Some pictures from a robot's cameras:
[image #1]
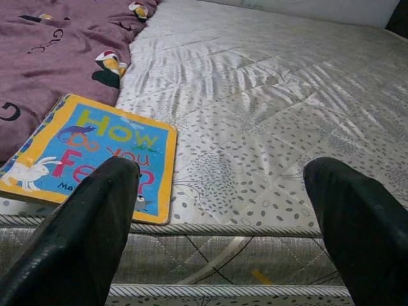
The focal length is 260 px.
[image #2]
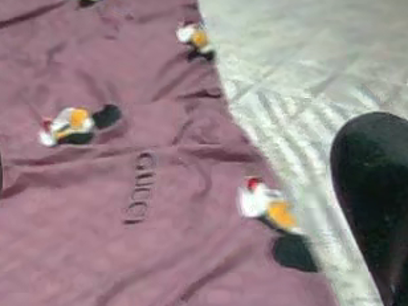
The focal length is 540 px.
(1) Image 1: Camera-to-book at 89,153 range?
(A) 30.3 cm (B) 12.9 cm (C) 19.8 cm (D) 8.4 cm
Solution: A
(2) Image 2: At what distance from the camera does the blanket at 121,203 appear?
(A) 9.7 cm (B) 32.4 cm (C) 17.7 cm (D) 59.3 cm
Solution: D
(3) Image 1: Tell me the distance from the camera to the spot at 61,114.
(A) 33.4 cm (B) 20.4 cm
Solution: A
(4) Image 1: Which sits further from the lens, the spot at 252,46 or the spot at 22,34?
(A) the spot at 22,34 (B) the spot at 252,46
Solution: B
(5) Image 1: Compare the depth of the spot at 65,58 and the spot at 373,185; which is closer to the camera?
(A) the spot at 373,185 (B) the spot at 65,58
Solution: A
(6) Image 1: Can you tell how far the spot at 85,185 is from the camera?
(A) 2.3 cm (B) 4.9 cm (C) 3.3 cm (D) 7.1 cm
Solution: D
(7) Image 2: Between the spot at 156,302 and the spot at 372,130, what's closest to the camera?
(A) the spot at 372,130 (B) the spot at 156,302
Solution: A
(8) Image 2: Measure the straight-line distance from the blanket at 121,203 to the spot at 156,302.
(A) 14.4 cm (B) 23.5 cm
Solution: A
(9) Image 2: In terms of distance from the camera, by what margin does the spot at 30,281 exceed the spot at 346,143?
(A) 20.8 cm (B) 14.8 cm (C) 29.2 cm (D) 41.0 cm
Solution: D
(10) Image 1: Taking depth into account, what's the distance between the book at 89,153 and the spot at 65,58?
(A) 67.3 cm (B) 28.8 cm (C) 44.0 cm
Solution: B
